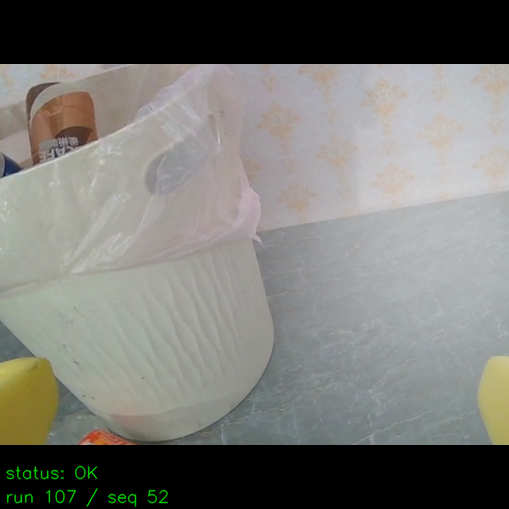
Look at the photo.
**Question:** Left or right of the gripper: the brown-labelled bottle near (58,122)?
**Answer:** left

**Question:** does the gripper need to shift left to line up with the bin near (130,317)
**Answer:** yes

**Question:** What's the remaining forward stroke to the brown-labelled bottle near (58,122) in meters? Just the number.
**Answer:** 0.292

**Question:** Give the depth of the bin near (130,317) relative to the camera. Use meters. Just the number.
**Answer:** 0.305

